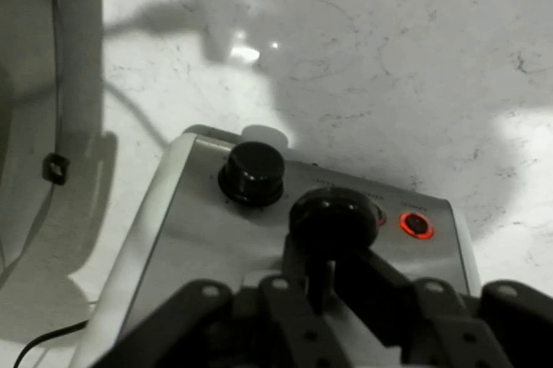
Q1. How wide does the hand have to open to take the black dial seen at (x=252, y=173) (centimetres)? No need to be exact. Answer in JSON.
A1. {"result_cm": 3}

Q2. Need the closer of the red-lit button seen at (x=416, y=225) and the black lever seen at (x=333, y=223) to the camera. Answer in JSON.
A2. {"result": "black lever"}

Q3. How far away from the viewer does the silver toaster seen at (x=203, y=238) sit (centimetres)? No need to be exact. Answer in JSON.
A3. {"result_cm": 18}

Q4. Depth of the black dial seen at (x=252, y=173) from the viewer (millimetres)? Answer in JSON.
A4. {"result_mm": 192}

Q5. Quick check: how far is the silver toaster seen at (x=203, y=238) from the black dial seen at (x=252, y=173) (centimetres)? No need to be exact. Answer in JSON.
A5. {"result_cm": 3}

